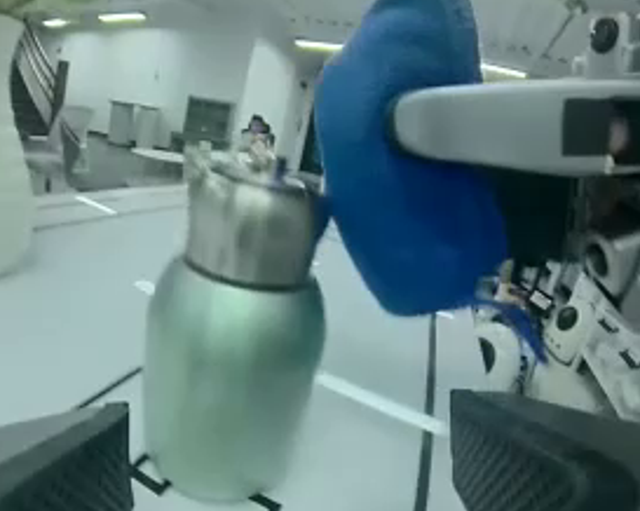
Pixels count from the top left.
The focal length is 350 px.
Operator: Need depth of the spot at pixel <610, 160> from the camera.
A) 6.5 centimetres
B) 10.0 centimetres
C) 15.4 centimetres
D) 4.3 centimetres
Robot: B) 10.0 centimetres
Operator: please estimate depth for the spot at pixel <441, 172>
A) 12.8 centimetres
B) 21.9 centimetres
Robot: A) 12.8 centimetres
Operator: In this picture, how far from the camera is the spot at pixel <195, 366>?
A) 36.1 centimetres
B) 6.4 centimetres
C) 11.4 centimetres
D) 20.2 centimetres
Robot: C) 11.4 centimetres
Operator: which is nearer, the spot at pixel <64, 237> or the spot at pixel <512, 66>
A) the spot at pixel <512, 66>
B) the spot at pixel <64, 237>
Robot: B) the spot at pixel <64, 237>
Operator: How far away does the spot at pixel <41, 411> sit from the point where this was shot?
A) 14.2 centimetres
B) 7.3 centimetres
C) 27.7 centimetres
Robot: A) 14.2 centimetres
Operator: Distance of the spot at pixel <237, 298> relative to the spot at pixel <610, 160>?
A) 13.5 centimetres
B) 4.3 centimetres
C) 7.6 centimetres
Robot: A) 13.5 centimetres
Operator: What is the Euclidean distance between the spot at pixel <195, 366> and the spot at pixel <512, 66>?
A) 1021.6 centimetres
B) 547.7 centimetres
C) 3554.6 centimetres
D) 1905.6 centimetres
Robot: B) 547.7 centimetres
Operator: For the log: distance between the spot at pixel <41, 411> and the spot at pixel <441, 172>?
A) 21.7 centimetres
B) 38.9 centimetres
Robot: A) 21.7 centimetres
